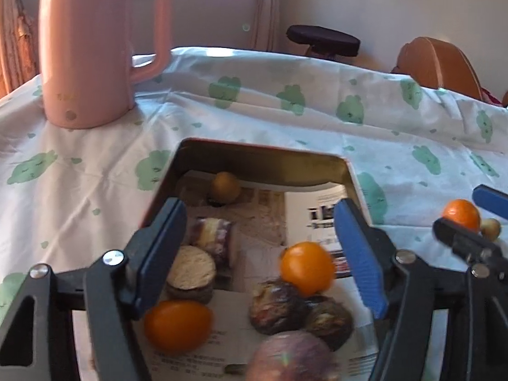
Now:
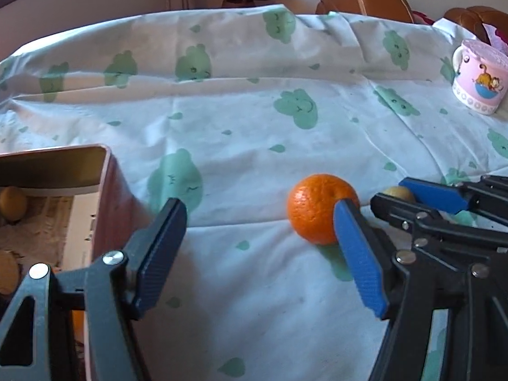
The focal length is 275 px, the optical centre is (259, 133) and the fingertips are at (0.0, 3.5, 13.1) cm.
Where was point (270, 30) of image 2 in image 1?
[405, 96]
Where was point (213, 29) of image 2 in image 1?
[366, 85]
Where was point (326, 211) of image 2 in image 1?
[469, 218]
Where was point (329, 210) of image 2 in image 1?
[470, 218]
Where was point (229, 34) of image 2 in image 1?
[377, 92]
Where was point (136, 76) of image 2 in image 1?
[307, 108]
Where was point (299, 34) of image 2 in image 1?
[424, 103]
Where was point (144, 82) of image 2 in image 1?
[317, 115]
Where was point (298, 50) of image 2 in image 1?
[423, 116]
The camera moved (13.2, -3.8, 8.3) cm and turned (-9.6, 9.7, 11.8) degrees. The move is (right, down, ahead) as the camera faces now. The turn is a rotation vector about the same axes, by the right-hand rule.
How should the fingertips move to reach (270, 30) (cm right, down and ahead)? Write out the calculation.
Match in image 1: (405, 96)
Lens distortion: too large to triangulate
Depth ~ 33.8 cm
Right of the camera ~ 1.5 cm
Down from the camera ~ -13.3 cm
From the fingertips = (right, down, depth) - fingertips = (1.5, -13.3, 33.8) - (0.0, 3.5, 13.1) = (1.5, -16.8, 20.7) cm
Between the fingers? no
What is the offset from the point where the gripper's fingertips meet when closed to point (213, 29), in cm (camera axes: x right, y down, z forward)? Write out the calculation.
Match in image 1: (366, 85)
Lens distortion: too large to triangulate
Depth ~ 32.6 cm
Right of the camera ~ -5.7 cm
Down from the camera ~ -13.1 cm
From the fingertips = (right, down, depth) - fingertips = (-5.7, -13.1, 32.6) - (0.0, 3.5, 13.1) = (-5.7, -16.6, 19.5) cm
Between the fingers? no
